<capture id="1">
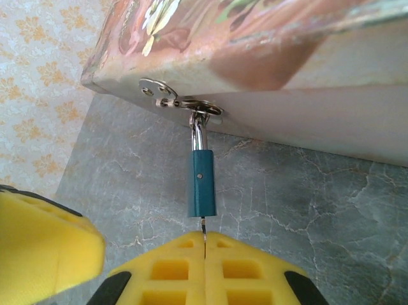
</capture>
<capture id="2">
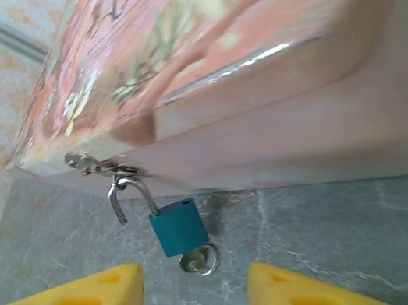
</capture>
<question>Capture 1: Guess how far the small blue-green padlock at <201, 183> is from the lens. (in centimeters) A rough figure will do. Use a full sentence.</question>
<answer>The distance between the lens and the small blue-green padlock at <201, 183> is 9 cm.</answer>
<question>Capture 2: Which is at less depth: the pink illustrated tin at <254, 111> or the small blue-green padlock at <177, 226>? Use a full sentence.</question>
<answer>Of the small blue-green padlock at <177, 226> and the pink illustrated tin at <254, 111>, the one nearer the lens is the pink illustrated tin.</answer>
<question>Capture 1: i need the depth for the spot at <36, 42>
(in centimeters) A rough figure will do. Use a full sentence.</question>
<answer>Along the camera's viewing axis, the spot at <36, 42> is 55 cm out.</answer>
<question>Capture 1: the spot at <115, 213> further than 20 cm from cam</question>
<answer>yes</answer>
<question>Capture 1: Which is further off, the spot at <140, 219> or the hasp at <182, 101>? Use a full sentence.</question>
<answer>Of the spot at <140, 219> and the hasp at <182, 101>, the more distant from the viewpoint is the spot at <140, 219>.</answer>
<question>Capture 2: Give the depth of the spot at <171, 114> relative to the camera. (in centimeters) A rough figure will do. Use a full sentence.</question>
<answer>Along the camera's viewing axis, the spot at <171, 114> is 8 cm out.</answer>
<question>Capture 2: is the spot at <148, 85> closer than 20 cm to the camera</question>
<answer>yes</answer>
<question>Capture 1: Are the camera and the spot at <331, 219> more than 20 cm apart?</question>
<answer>no</answer>
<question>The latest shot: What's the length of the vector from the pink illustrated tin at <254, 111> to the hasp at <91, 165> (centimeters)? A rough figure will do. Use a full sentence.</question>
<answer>The estimated distance from the hasp at <91, 165> to the pink illustrated tin at <254, 111> is 9 cm.</answer>
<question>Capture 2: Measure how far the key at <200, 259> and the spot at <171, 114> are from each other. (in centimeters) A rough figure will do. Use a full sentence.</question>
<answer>A string stretched from the key at <200, 259> to the spot at <171, 114> would measure 11 cm.</answer>
